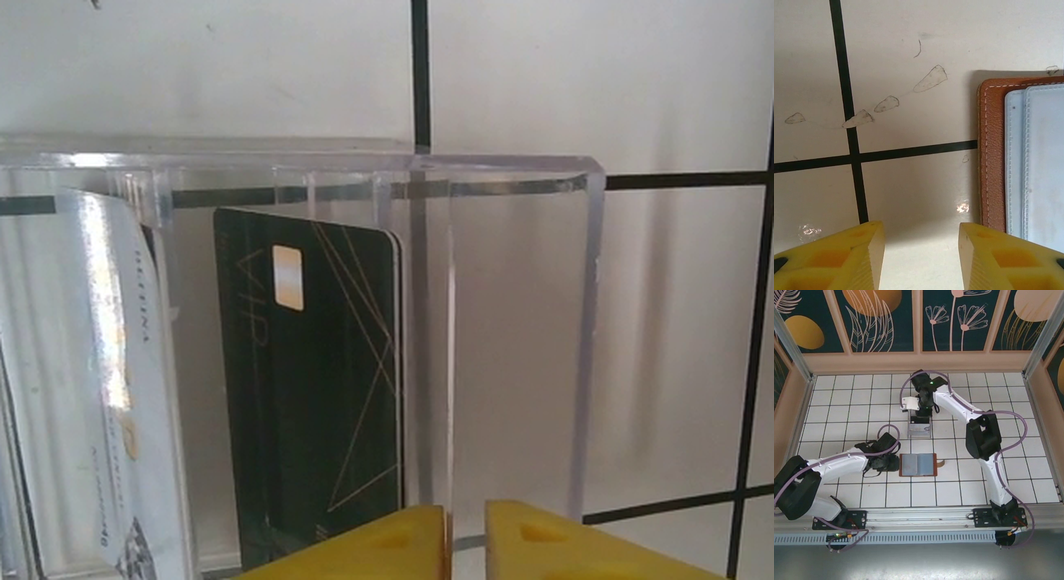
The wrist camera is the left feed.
Q1. I need the approach-axis distance from the fingertips to the thin pale card seen at column 450, row 389.
1. 72 mm
2. 45 mm
3. 115 mm
A1. 1.

Q2. How far off are the gripper fingertips from the whitish card seen at column 133, row 389?
1. 40 mm
2. 25 mm
3. 64 mm
A2. 3.

Q3. How much farther forward along the tool axis is the black credit card seen at column 313, row 389 than the fingertips?
1. 8 mm
2. 26 mm
3. 15 mm
A3. 2.

Q4. can u tell if the black credit card seen at column 313, row 389 is left or right of gripper
1. right
2. left
A4. 2.

